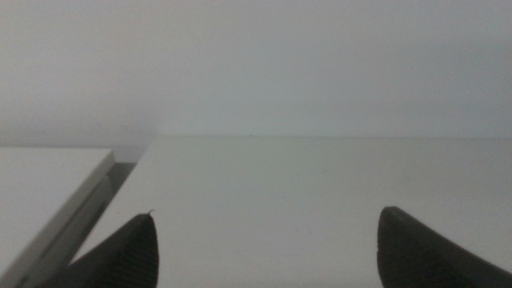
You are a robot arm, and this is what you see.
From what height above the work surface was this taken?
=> approx. 27.0 cm
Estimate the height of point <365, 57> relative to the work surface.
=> approx. 13.8 cm
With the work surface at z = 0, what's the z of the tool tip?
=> approx. 19.2 cm
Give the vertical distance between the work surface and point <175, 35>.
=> approx. 17.6 cm
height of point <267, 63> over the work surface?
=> approx. 13.0 cm
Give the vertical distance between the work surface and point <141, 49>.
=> approx. 15.4 cm
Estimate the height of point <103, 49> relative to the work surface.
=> approx. 15.5 cm
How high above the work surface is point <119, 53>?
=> approx. 14.8 cm
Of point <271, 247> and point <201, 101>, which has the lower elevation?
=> point <271, 247>
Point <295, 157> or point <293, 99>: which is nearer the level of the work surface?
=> point <295, 157>
